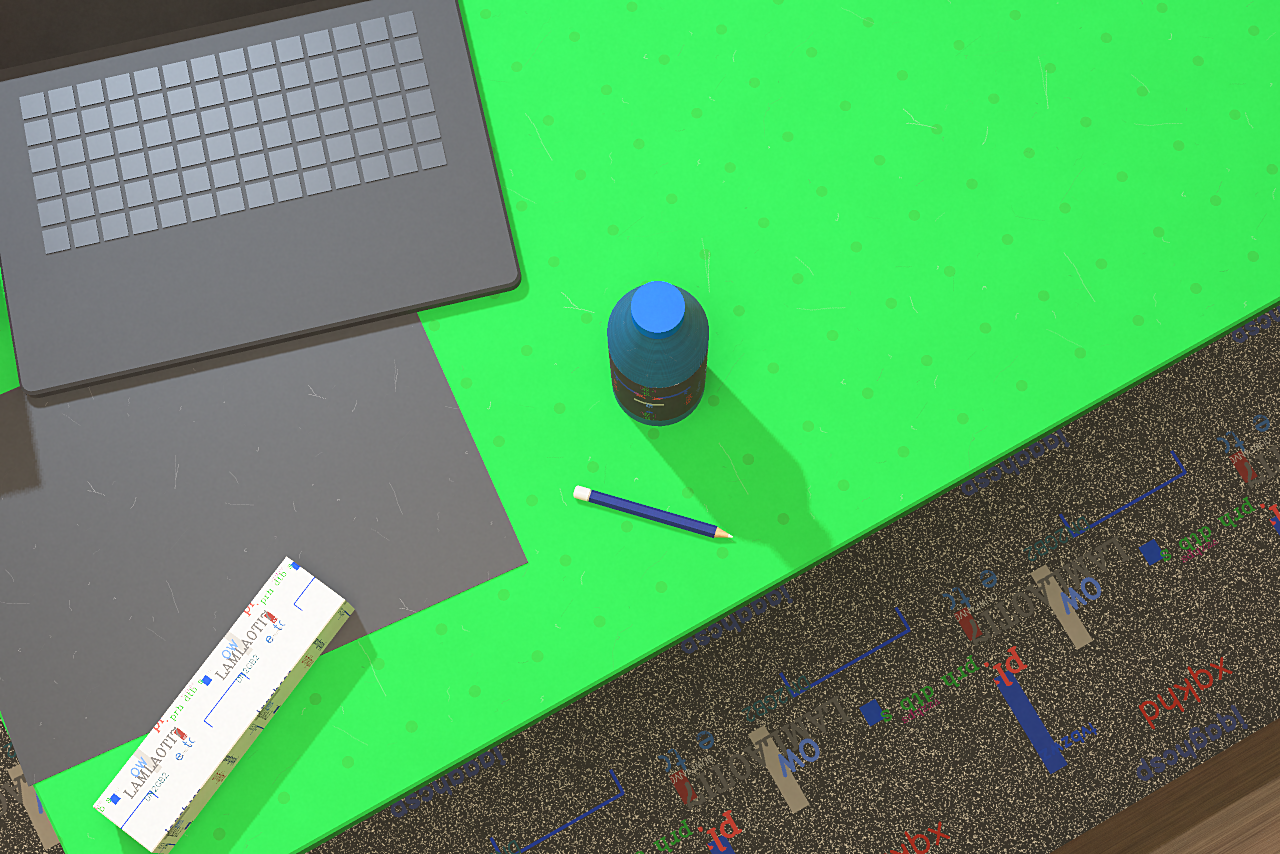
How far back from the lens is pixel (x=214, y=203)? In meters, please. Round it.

1.2 meters

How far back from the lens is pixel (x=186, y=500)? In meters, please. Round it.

1.2 meters

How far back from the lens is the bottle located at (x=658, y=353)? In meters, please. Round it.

1.1 meters

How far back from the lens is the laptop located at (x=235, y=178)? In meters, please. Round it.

1.3 meters

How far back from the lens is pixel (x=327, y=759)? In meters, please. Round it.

1.2 meters

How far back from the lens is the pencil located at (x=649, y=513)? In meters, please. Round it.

1.2 meters

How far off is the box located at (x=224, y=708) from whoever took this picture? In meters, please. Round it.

1.1 meters

